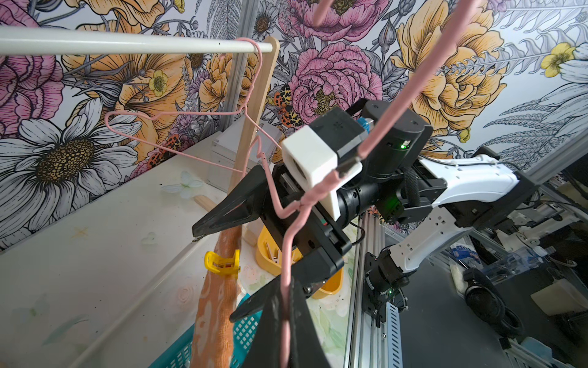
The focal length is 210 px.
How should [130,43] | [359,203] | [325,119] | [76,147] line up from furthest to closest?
1. [76,147]
2. [359,203]
3. [130,43]
4. [325,119]

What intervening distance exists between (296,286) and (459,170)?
14.84 inches

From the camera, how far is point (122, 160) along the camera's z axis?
0.556m

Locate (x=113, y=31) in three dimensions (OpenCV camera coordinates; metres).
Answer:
(-0.335, -0.263, 0.394)

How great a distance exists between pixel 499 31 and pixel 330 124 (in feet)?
2.395

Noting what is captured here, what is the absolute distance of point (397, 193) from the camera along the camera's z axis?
0.245 meters

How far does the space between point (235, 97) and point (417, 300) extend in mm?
975

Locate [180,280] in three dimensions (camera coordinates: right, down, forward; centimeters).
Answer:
(-24.2, 21.8, 46.7)

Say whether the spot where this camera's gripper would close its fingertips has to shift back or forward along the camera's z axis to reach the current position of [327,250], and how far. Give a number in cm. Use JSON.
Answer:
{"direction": "forward", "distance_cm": 6.8}

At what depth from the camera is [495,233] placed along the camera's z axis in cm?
121.5

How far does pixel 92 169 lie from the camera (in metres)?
0.490

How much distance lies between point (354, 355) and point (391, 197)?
17.58 inches

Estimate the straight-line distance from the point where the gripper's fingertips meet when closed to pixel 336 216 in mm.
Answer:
102

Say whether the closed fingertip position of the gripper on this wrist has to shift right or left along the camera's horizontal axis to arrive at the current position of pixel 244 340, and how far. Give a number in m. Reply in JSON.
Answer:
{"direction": "left", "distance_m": 0.085}

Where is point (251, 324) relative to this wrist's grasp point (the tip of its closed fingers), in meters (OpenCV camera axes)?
(-0.070, 0.210, 0.297)

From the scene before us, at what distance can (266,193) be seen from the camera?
20.9 cm

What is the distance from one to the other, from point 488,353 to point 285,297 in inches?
37.57

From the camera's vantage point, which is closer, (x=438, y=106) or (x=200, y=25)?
(x=200, y=25)

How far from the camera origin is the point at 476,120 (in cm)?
63.0

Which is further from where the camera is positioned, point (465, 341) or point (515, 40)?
point (465, 341)

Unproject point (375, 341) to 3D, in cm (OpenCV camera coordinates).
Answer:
(22.5, 39.5, 53.2)

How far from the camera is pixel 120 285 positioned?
42.4cm

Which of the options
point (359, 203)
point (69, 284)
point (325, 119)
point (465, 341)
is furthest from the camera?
point (465, 341)

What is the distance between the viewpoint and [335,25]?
64.5 centimetres

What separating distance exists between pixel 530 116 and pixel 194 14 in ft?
3.160

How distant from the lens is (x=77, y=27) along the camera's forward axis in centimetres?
34.7

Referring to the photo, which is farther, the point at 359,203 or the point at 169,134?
the point at 169,134
